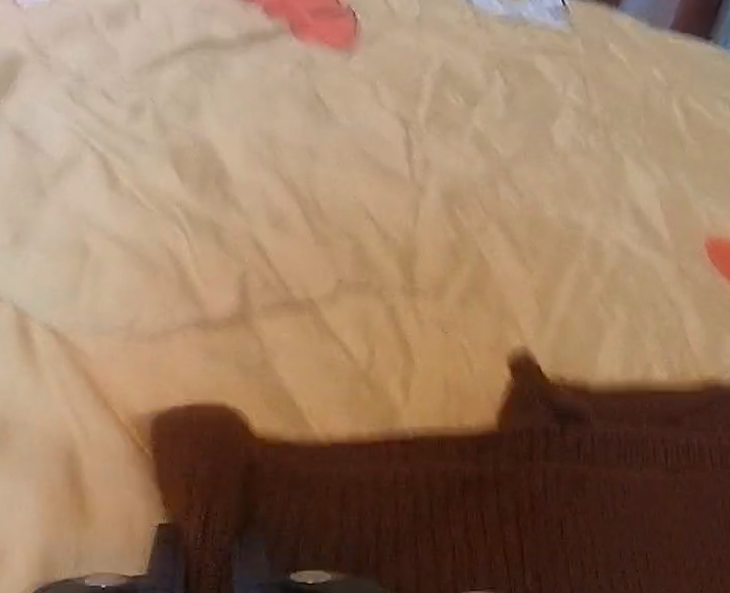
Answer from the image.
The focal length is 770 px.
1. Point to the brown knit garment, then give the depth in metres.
(606, 558), 0.17 meters
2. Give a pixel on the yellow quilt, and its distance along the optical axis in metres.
(115, 210), 0.24 meters
